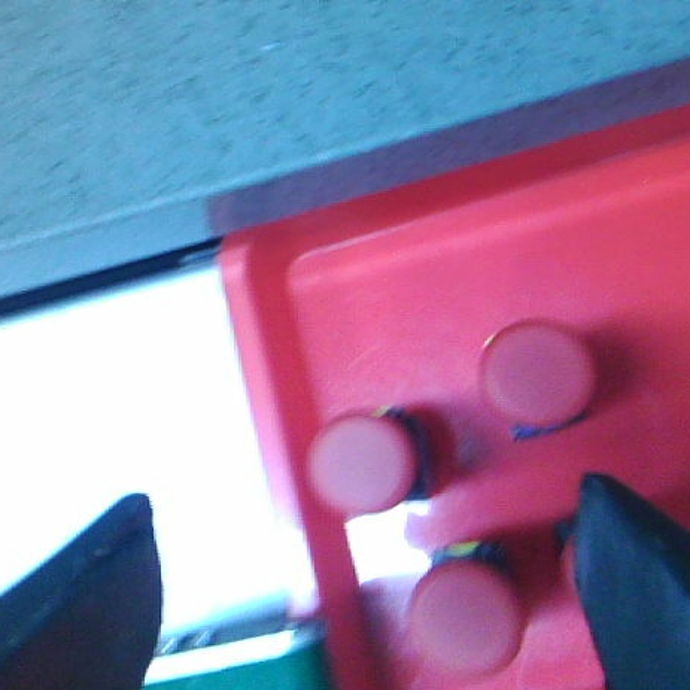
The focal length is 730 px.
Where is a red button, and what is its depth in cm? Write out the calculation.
Pixel: (537, 368)
Opposite edges: (482, 374), (595, 374)
Apparent span = 595 - 482 = 113 px
True span ~ 3.6 cm
Depth = focal length * true span / apparent span = 730 * 3.6 / 113 = 23.3 cm
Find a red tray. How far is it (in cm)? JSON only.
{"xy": [683, 246], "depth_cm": 30.7}
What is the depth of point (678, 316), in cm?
30.3
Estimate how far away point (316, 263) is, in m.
0.34
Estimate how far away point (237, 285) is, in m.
0.32
